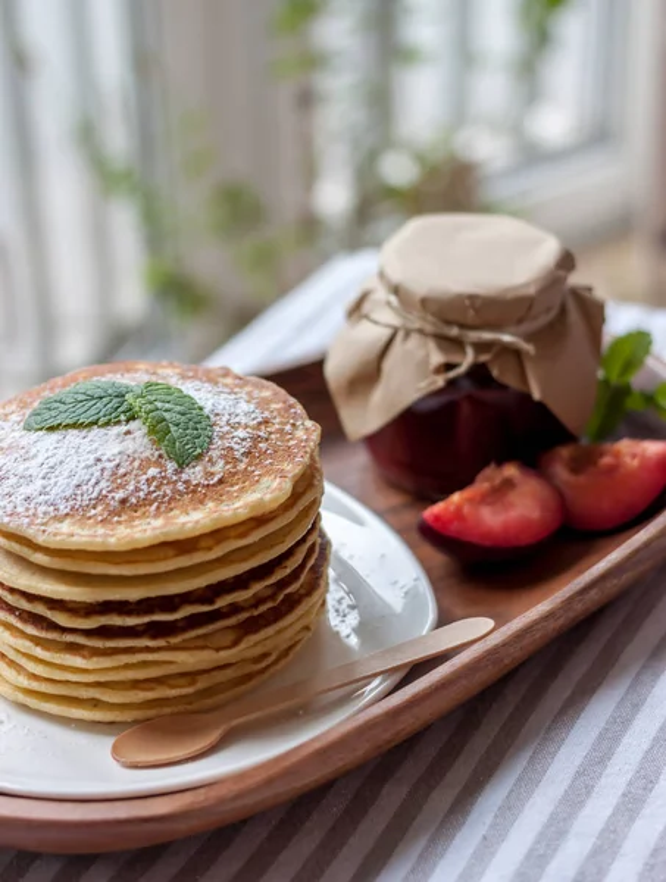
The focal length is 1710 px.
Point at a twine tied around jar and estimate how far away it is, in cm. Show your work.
Pixel: (462, 331)
Edge pixels: (360, 315), (549, 324)
Span in pixels = sqrt((549 - 360)**2 + (324 - 315)**2) = 189 px
Physical span ~ 6.5 cm
Distance = focal length * physical span / span in pixels = 1710 * 6.5 / 189 = 58.8 cm
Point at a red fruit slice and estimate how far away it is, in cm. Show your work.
Pixel: (496, 515)
Edge pixels: (424, 534), (560, 499)
Span in pixels = sqrt((560 - 424)**2 + (534 - 499)**2) = 140 px
Physical span ~ 4.7 cm
Distance = focal length * physical span / span in pixels = 1710 * 4.7 / 140 = 57.4 cm
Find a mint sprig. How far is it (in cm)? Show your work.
Pixel: (128, 406)
Edge pixels: (40, 402), (212, 425)
Span in pixels = sqrt((212 - 40)**2 + (425 - 402)**2) = 174 px
Physical span ~ 5.3 cm
Distance = focal length * physical span / span in pixels = 1710 * 5.3 / 174 = 52.1 cm
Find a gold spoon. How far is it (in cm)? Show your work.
Pixel: (297, 694)
Edge pixels: (115, 759), (494, 624)
Span in pixels = sqrt((494 - 115)**2 + (759 - 624)**2) = 402 px
Physical span ~ 11.7 cm
Distance = focal length * physical span / span in pixels = 1710 * 11.7 / 402 = 49.8 cm
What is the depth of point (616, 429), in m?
0.648
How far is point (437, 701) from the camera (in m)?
0.485
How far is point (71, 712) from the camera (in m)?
0.500
